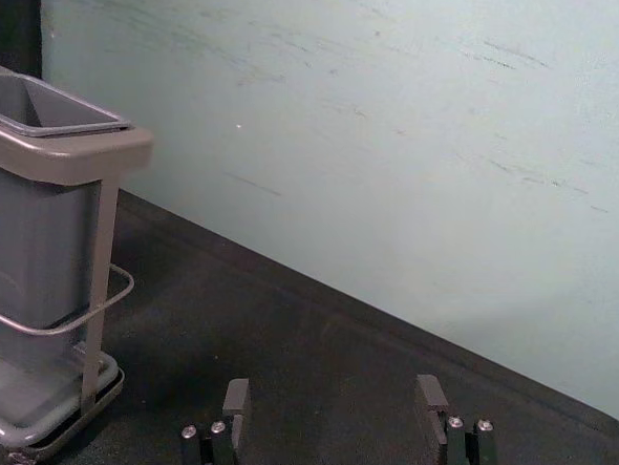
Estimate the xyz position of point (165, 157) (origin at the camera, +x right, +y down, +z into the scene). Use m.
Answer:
(-0.274, -0.142, 0.783)

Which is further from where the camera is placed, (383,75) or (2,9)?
(2,9)

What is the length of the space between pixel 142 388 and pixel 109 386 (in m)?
0.024

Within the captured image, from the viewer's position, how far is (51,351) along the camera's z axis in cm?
19.6

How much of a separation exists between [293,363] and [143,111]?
628 mm

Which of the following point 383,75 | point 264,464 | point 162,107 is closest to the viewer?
point 264,464

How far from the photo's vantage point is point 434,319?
73.1cm

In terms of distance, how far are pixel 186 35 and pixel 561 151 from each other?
2.010 ft

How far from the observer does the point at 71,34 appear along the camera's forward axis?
0.758 m

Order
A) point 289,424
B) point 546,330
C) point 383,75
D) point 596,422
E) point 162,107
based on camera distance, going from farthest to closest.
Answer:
point 162,107
point 546,330
point 383,75
point 596,422
point 289,424

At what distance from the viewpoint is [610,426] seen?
14.27 inches

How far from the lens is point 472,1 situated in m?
0.558

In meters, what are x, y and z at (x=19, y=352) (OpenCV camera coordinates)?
(-0.135, 0.056, 0.188)

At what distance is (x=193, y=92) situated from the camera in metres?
0.722

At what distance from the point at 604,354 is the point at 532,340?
0.348ft

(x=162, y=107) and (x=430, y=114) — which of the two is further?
(x=162, y=107)

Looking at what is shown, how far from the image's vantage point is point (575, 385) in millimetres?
694

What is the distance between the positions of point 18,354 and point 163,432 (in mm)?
92

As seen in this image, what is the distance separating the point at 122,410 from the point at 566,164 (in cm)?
62.2

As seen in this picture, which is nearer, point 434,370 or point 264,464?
point 264,464

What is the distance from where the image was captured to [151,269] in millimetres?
363

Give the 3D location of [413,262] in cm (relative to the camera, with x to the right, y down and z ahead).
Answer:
(17.8, 5.2, 70.8)

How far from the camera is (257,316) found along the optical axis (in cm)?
35.2
